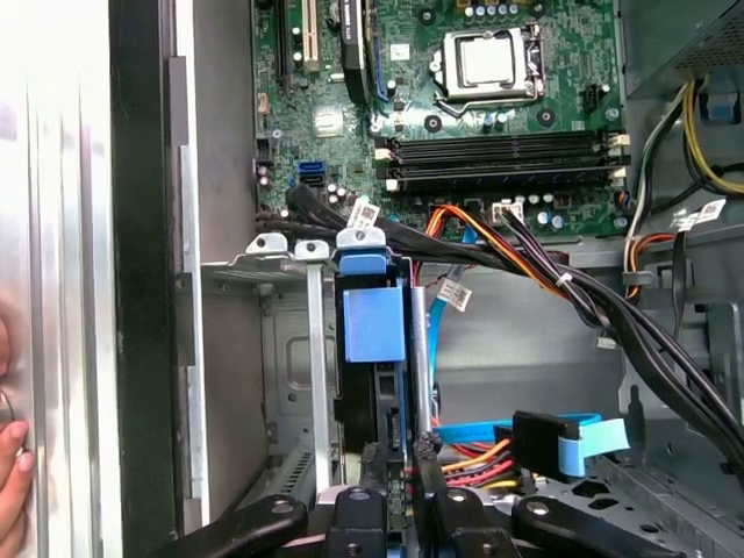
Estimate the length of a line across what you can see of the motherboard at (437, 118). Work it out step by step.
Actual size ≈ 24.4 cm
Edges: (256, 118), (622, 118)
Size in pixels = 622 - 256 = 366 px
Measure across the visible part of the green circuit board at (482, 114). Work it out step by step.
Actual size ≈ 24.4 cm
Edges: (256, 114), (622, 114)
Size in pixels = 622 - 256 = 366 px
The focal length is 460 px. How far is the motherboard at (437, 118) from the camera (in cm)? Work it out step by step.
Distance from the camera = focal length · actual size / size in pixels = 460 · 24.4 / 366 = 30.7 cm
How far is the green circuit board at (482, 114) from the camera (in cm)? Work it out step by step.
Distance from the camera = focal length · actual size / size in pixels = 460 · 24.4 / 366 = 30.7 cm
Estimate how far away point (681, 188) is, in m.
0.305
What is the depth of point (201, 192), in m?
0.216
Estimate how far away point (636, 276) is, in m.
0.270
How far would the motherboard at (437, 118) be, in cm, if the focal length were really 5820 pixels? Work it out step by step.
Distance from the camera = focal length · actual size / size in pixels = 5820 · 24.4 / 366 = 388.0 cm
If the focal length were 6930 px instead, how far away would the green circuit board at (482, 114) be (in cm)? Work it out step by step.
Distance from the camera = focal length · actual size / size in pixels = 6930 · 24.4 / 366 = 462.0 cm
